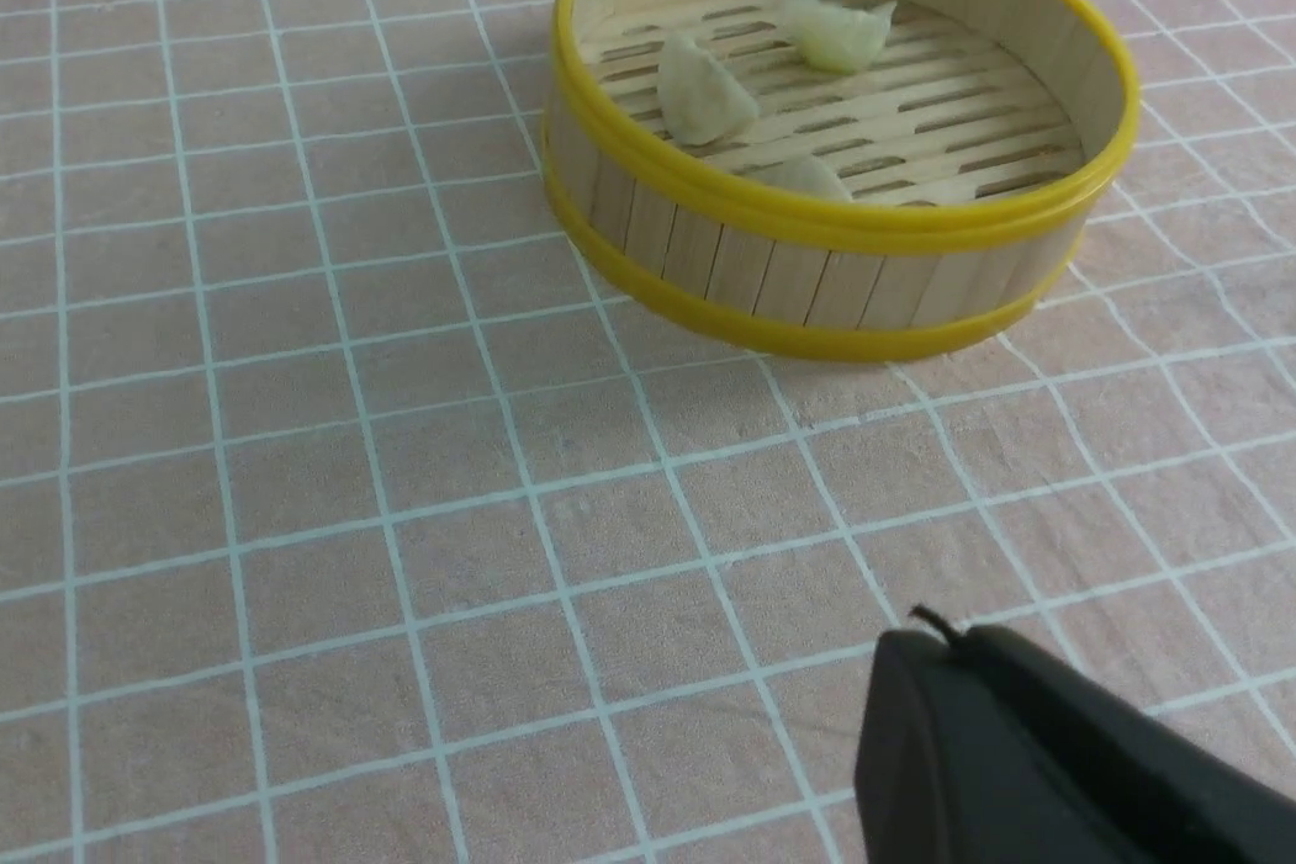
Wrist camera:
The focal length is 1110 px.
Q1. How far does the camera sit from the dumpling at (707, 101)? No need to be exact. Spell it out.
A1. Four hundred twenty-four millimetres

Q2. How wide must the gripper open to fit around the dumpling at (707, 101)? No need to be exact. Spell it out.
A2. Thirty millimetres

